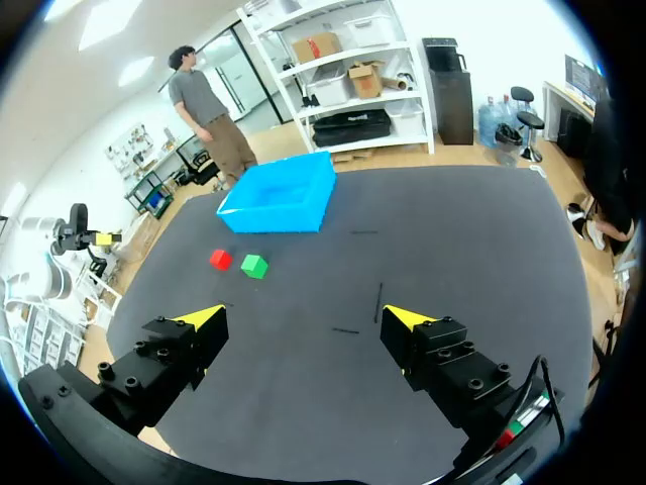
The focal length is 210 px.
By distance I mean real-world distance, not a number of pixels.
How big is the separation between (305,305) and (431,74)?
1930mm

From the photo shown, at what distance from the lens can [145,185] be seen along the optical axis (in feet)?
10.036

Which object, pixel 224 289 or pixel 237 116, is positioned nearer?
pixel 224 289

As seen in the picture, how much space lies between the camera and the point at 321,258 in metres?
0.346

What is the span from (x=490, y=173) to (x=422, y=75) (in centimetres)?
133.4

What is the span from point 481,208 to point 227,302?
1.575 ft

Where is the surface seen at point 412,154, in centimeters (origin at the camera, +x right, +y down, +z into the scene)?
(87.1, -70.0, 160.6)

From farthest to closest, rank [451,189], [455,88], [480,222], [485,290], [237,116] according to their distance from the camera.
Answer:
[237,116]
[455,88]
[451,189]
[480,222]
[485,290]

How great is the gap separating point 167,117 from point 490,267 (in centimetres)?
489.0

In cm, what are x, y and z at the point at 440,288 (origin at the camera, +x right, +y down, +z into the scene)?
(16.8, 6.9, 23.6)

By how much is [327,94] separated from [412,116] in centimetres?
69.0

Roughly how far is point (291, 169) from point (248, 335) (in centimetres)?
36.4

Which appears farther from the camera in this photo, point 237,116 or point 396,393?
point 237,116

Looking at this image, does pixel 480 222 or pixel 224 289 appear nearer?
pixel 480 222

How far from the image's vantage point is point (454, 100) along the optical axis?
1.165 meters

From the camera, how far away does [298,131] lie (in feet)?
9.340

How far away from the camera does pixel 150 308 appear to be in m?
0.429

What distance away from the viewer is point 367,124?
62.88 inches

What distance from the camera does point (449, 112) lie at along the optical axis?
127.3cm

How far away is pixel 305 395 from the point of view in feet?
0.690

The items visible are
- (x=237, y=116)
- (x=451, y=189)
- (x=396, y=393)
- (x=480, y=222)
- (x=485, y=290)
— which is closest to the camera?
(x=396, y=393)

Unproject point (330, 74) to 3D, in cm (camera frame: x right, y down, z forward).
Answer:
(14.8, -123.4, 129.6)

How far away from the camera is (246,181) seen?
1.659 ft
